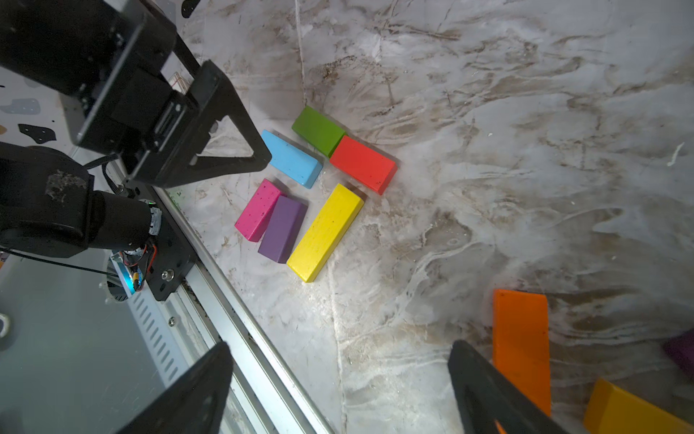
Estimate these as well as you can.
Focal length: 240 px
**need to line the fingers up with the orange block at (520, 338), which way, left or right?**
Right

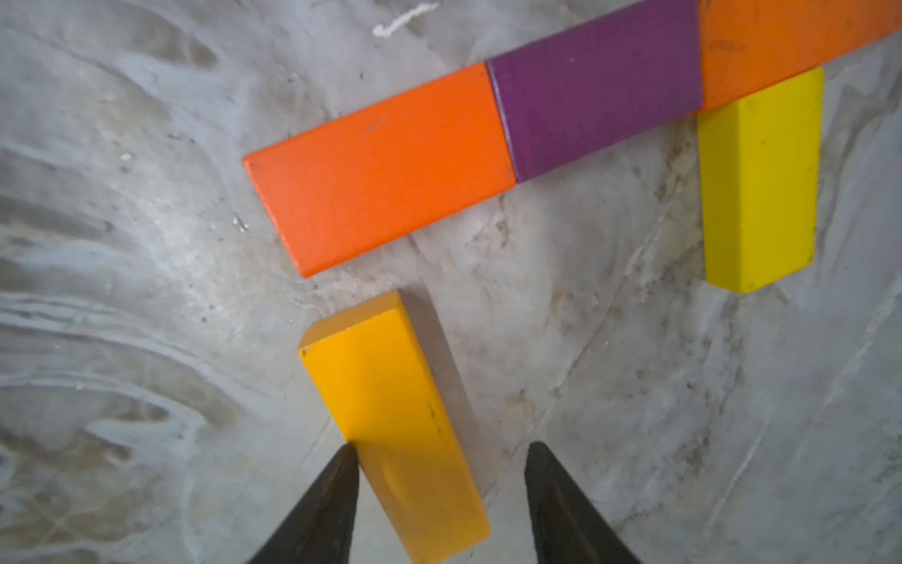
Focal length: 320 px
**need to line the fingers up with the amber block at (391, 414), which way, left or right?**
Left

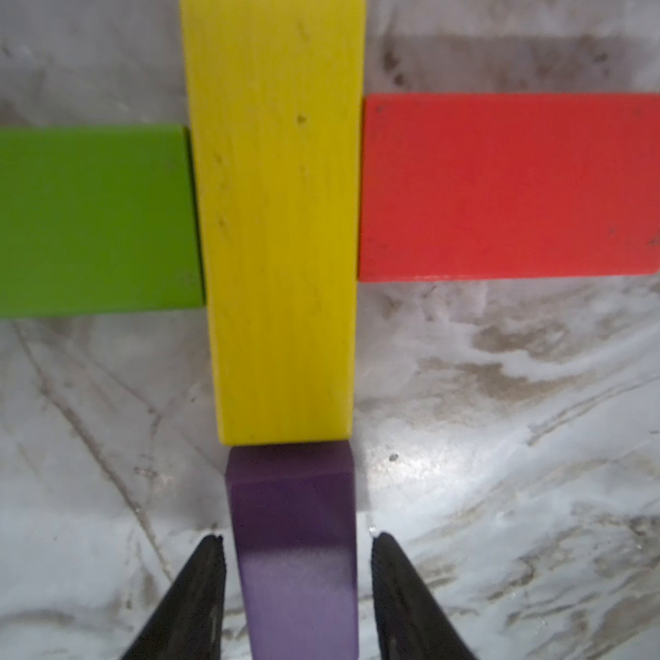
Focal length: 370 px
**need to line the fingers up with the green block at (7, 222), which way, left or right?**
Left

